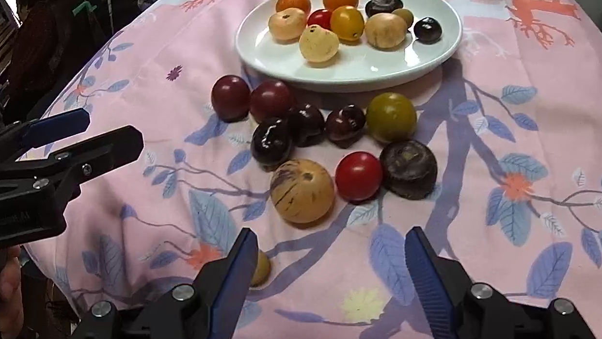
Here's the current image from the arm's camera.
Suppose a fan blew on the cloth seen at x=556, y=194 from the side that faces the centre of the picture. Which way would it get pushed, right or left?
Right
If something struck the cloth seen at x=556, y=194 on its left as seen in the photo, would the cloth seen at x=556, y=194 move toward the edge or the middle of the frame?
The edge
